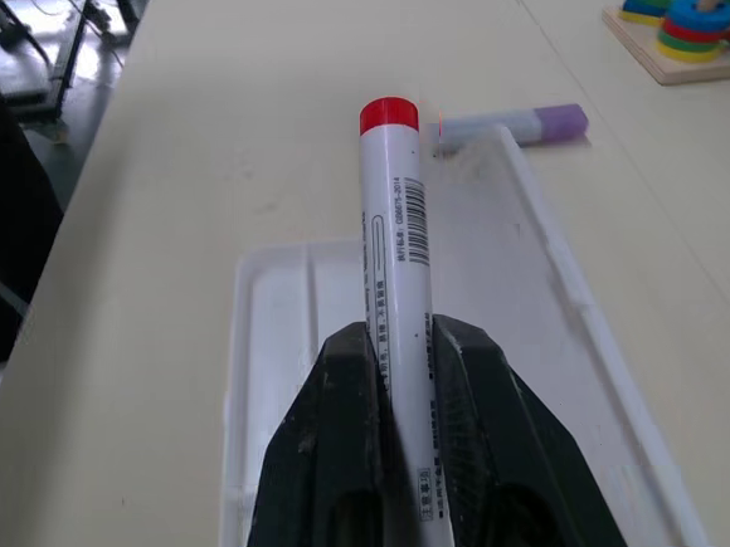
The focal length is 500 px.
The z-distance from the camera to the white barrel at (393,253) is 9.9 cm.
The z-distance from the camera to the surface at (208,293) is 27.8 cm.
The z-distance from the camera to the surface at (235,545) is 19.2 cm.
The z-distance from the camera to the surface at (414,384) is 8.5 cm.
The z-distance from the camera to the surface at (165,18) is 51.3 cm.
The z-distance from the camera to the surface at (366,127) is 11.5 cm.
